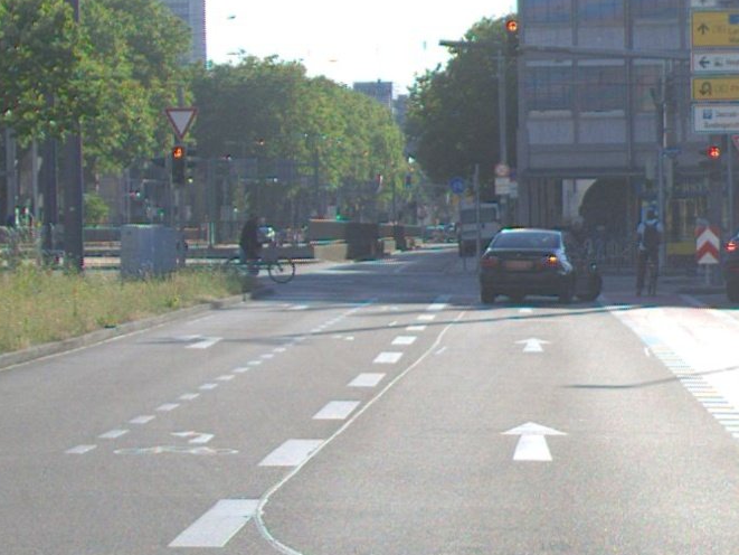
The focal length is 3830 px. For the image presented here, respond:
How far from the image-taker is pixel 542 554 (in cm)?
1775

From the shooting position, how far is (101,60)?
65.1 metres

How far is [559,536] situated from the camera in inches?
740

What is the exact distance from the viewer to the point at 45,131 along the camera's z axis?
65149mm

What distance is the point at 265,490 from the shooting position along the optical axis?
70.7 feet

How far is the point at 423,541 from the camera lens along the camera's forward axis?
18357 mm

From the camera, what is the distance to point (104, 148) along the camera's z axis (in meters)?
73.6

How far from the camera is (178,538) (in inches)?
720
